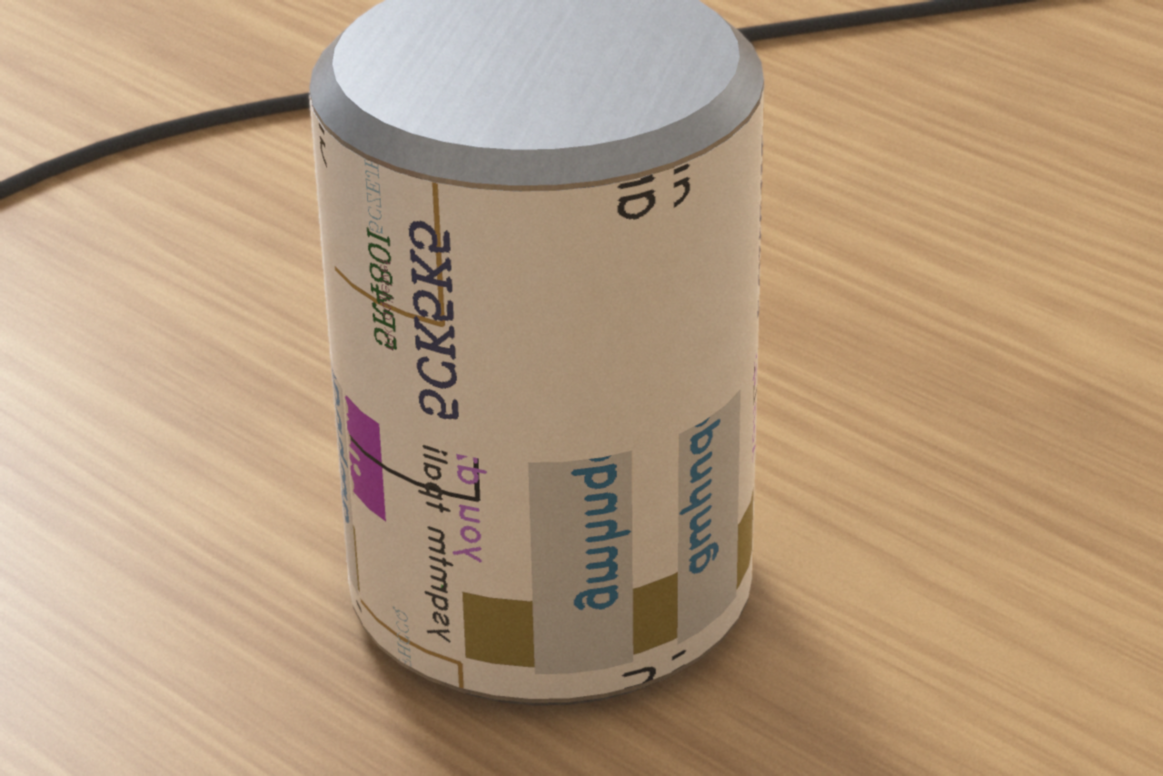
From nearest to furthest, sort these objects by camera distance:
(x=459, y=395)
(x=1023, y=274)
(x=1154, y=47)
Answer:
(x=459, y=395) < (x=1023, y=274) < (x=1154, y=47)

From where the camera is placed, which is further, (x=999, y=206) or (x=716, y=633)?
(x=999, y=206)

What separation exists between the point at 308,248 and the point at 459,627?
0.166 metres

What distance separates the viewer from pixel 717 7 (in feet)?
2.297

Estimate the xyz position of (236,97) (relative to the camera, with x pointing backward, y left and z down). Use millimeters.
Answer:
(-662, 85, -72)

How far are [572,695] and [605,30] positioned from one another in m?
0.114

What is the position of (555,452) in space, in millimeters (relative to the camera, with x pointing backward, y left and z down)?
(-432, 4, 11)

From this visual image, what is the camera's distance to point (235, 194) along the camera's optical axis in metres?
0.621

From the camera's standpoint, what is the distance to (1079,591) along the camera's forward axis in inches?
19.34

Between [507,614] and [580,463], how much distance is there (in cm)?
3.4

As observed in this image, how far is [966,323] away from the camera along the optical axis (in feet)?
1.867

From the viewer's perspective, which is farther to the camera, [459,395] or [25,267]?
[25,267]

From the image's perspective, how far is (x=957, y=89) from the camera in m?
0.659

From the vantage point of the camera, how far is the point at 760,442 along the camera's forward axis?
0.533 meters

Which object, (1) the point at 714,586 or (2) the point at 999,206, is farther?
(2) the point at 999,206

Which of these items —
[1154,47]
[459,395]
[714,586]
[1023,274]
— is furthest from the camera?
[1154,47]

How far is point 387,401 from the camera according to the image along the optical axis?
438mm

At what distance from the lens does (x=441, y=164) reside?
0.408 m

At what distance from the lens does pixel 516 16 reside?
44.5cm

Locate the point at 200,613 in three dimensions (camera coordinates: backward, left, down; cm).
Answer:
(-49.0, 7.0, 4.1)

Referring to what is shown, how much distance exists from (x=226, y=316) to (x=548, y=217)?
183 mm

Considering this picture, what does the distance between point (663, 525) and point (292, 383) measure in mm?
131

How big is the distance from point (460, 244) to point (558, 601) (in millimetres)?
70
